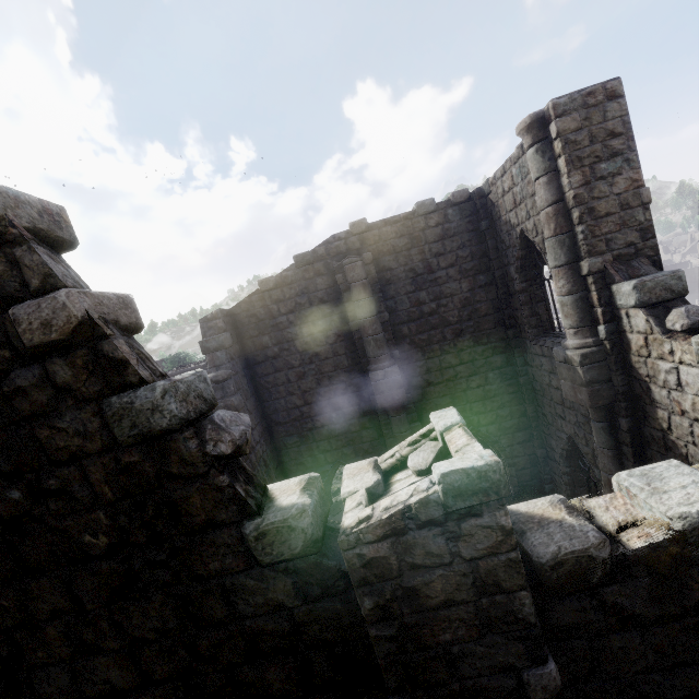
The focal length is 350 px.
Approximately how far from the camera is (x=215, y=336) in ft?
36.3

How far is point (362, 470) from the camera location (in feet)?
12.2

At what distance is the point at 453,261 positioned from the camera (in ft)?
38.6

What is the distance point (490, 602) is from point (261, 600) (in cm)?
201

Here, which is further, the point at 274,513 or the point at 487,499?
the point at 274,513

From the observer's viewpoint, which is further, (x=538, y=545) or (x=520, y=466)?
(x=520, y=466)

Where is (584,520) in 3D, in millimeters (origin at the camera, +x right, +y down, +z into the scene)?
(2162, 1570, 3211)

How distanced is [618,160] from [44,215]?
8816 millimetres

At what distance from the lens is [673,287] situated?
237 inches

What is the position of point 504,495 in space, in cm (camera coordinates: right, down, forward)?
(112, 105, 252)

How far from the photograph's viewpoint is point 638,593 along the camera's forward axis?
3.01 metres

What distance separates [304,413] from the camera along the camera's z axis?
12734 mm

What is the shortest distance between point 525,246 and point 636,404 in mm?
4920

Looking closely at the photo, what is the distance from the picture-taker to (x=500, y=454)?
41.5ft

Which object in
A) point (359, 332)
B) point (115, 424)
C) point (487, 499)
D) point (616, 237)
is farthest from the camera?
point (359, 332)

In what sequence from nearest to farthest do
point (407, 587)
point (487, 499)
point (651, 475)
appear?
point (487, 499), point (407, 587), point (651, 475)

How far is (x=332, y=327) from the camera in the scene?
40.2ft

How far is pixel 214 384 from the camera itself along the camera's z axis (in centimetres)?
1096

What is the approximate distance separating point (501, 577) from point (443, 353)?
9893 mm

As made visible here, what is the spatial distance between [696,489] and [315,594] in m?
3.50

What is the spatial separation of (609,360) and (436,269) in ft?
20.0

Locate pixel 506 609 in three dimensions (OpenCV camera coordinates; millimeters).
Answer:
(1205, 2003, 2688)

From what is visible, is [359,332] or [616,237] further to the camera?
[359,332]
